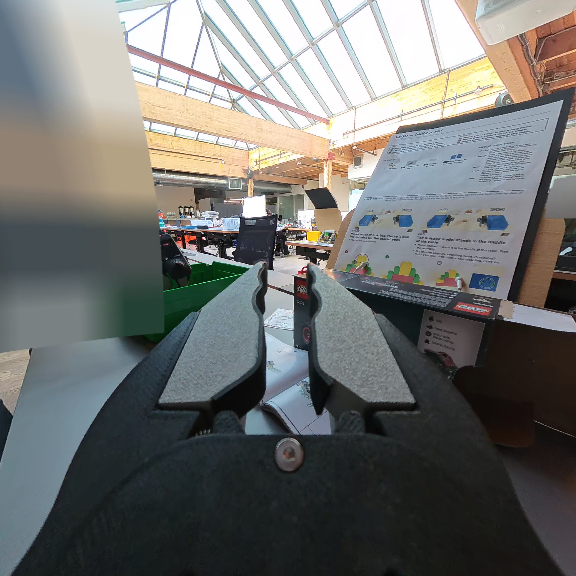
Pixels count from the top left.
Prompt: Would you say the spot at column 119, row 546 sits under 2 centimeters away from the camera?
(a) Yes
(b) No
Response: (b) No

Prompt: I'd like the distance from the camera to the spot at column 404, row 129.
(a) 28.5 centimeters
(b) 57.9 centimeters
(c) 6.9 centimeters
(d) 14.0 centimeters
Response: (b) 57.9 centimeters

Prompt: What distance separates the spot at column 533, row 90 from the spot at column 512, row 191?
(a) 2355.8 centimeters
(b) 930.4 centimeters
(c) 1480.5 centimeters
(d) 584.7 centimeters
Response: (d) 584.7 centimeters

